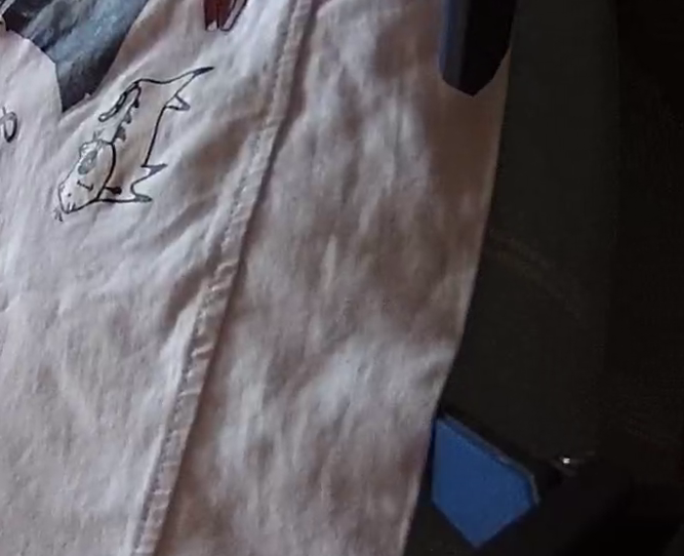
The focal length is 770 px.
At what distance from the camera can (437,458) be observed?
143 millimetres

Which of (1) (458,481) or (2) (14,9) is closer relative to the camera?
(1) (458,481)

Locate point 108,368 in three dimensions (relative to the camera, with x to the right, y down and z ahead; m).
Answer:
(-0.058, 0.023, 0.186)

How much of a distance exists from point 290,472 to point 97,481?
0.174 feet

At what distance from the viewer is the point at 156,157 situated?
0.669 feet

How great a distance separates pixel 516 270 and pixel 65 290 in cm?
12.0

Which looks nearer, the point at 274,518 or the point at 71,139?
the point at 274,518

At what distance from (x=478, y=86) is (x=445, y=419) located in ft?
0.212

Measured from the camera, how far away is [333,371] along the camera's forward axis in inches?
6.36

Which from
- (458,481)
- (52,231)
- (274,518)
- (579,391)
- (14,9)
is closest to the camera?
(458,481)

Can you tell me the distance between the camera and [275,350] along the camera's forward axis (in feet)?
0.554

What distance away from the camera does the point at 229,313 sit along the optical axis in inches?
6.91

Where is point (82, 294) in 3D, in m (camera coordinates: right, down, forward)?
(-0.069, 0.005, 0.197)

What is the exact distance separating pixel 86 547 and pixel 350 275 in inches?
3.56

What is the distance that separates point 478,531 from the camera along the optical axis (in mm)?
122

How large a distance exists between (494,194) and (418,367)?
4.2cm

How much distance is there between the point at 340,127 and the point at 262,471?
8.2 cm

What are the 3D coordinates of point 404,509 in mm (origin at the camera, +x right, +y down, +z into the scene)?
(13, 45, 146)

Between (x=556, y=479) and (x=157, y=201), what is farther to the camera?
(x=157, y=201)

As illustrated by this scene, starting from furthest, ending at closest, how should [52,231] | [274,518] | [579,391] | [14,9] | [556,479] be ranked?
[14,9] → [52,231] → [579,391] → [274,518] → [556,479]

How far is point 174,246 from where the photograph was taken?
7.40 inches

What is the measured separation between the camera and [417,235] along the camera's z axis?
0.167 meters

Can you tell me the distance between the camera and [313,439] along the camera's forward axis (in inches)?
6.20
